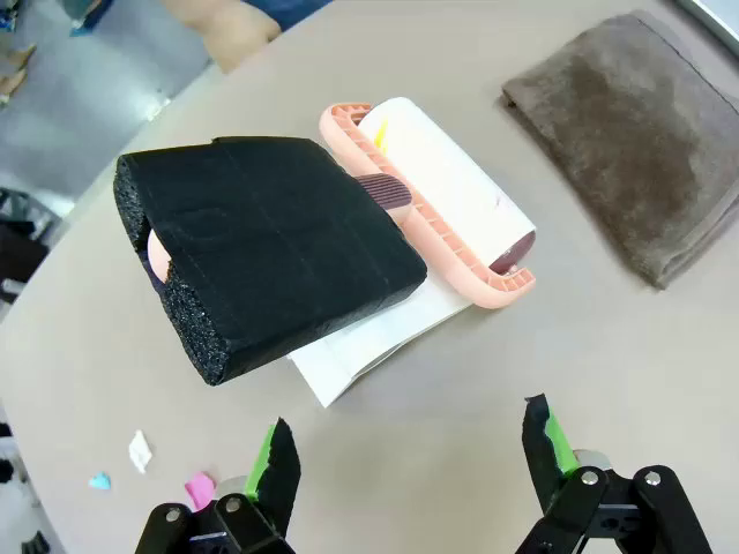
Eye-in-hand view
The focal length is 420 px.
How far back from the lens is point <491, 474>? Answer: The camera is 21.9 cm from point <491, 474>.
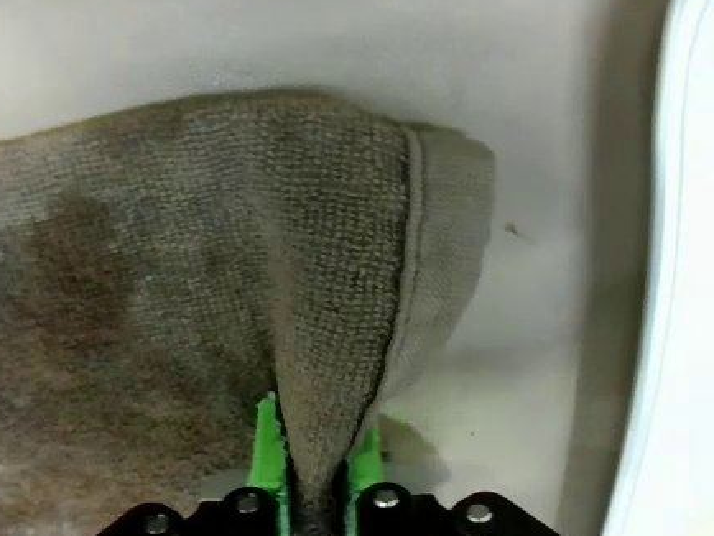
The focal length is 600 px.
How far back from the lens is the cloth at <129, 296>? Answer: The camera is 12.6 cm from the cloth at <129, 296>.
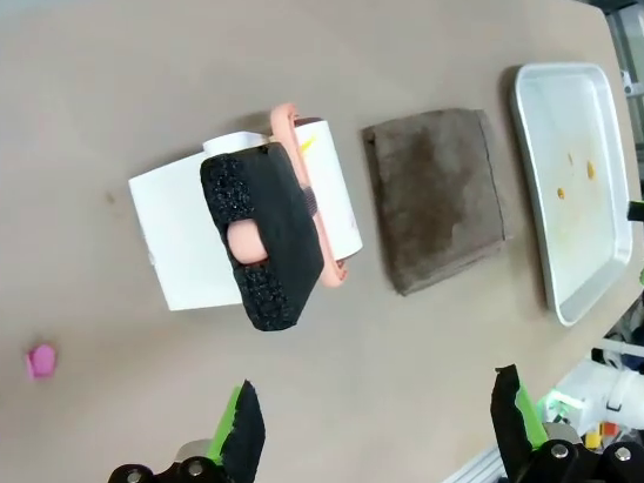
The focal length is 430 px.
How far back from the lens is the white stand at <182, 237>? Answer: The camera is 28.2 cm from the white stand at <182, 237>.
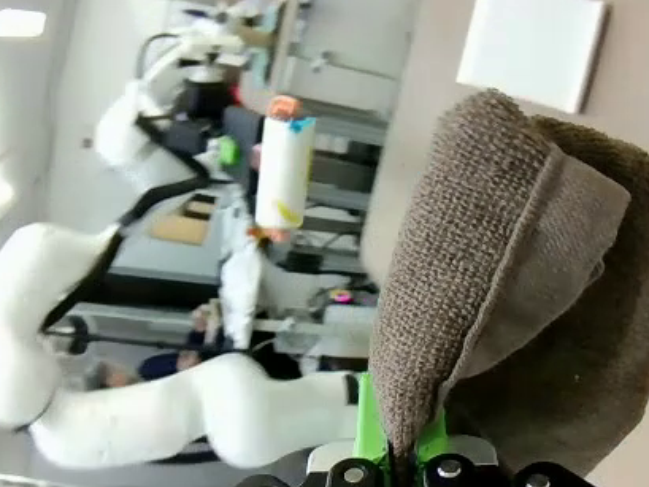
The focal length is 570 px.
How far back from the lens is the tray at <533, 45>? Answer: The camera is 48.6 cm from the tray at <533, 45>.
